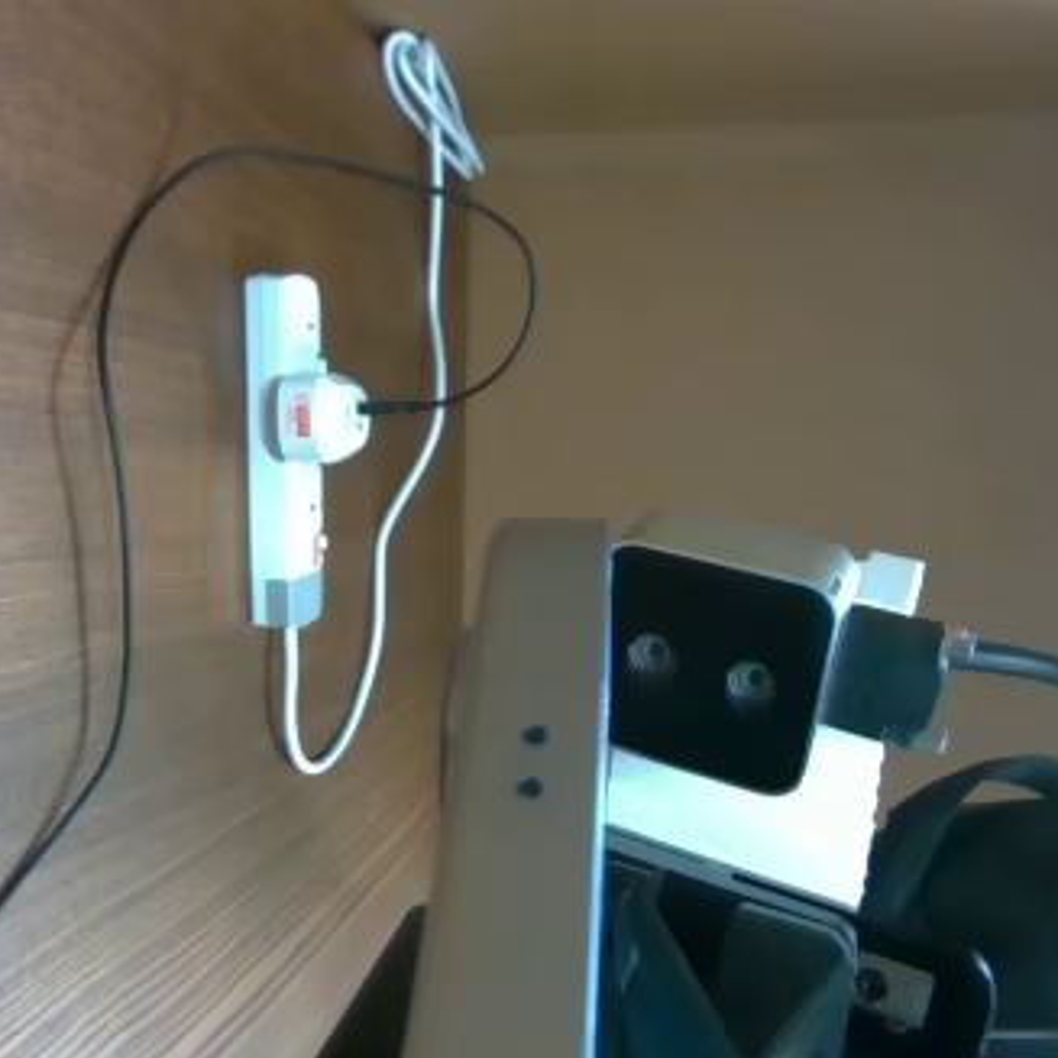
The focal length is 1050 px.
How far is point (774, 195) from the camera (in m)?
0.887
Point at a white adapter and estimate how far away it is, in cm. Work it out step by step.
Location: (305, 422)
Opposite edges: (307, 276), (307, 622)
Span in pixels = 622 - 276 = 346 px
Real span ~ 19.9 cm
Depth = focal length * real span / span in pixels = 1050 * 19.9 / 346 = 60.4 cm
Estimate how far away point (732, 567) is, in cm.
17.1
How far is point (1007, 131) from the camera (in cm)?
84.7
